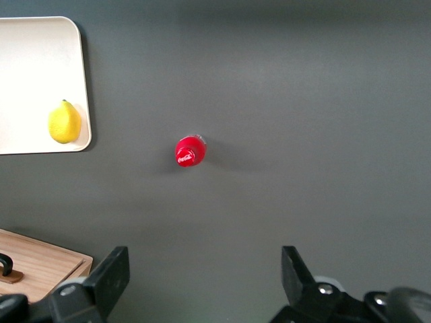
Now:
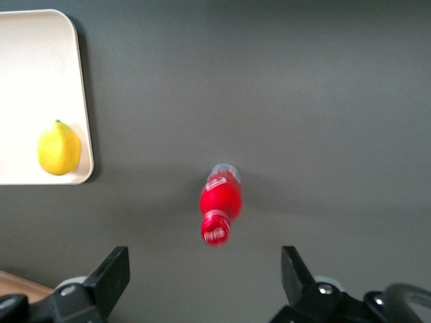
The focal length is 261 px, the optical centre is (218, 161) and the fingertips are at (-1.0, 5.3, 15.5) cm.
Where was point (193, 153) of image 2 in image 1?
[170, 126]
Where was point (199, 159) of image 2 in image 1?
[175, 131]
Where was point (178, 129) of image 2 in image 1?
[159, 107]
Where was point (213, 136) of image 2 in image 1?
[186, 112]
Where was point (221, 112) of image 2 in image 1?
[191, 94]
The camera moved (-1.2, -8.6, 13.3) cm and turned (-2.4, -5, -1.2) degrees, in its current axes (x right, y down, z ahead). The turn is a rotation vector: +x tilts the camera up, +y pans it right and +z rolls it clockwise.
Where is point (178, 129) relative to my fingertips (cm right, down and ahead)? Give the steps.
Same point in image 1: (159, 107)
Lens distortion: small
Without the rotation = (159, 107) rotated by (2.4, 5, 1.2) degrees = (183, 95)
Shift in y = 95 − 129 = -34 px
Pixels from centre = 95 − 161 = -66 px
Depth = (focal length × move down − pixels from centre × move ahead) / shift = (261 × (-8.6) − (-66) × 13.3) / (-34) = (-2244.6 − (-877.8)) / (-34) = -1366.8 / (-34) = 40.2 cm
Right of the camera = (x − centre x) × depth / focal length = (178 − 218) × 40.2 / 261 = -6.2 cm
Down from the camera = (y − centre y) × depth / focal length = (129 − 161) × 40.2 / 261 = -4.9 cm
Offset = (right, down, depth) − fingertips = (-6.2, -4.9, 40.2) − (-1.0, 5.3, 15.5) = (-5.2, -10.2, 24.7) cm
Would closing now pinch that exact spot? no
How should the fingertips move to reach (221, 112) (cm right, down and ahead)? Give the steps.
Same point in image 1: (191, 94)
Lens distortion: small
Without the rotation = (191, 94) rotated by (2.4, 5, 1.2) degrees = (215, 82)
Shift in y = 82 − 112 = -30 px
Pixels from centre = 82 − 161 = -79 px
Depth = (focal length × move down − pixels from centre × move ahead) / shift = (261 × (-8.6) − (-79) × 13.3) / (-30) = (-2244.6 − (-1050.7)) / (-30) = -1193.9 / (-30) = 39.8 cm
Right of the camera ≈ 0.4 cm
Down from the camera ≈ -7.6 cm
Offset = (right, down, depth) − fingertips = (0.4, -7.6, 39.8) − (-1.0, 5.3, 15.5) = (1.4, -12.9, 24.3) cm
Would closing now pinch that exact spot? no
